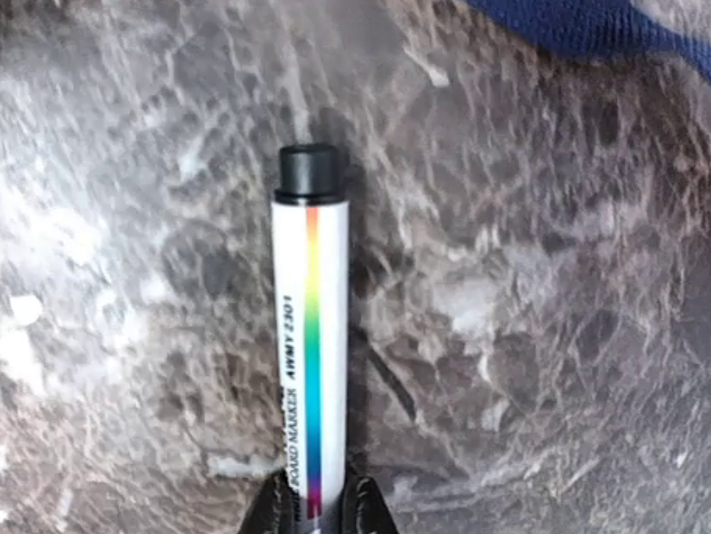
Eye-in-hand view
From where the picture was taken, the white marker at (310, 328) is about 7.8 centimetres away.
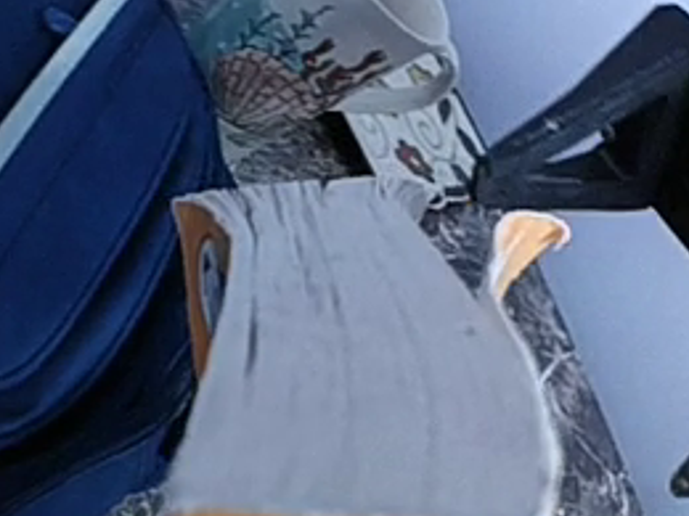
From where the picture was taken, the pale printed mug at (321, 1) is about 41.3 centimetres away.
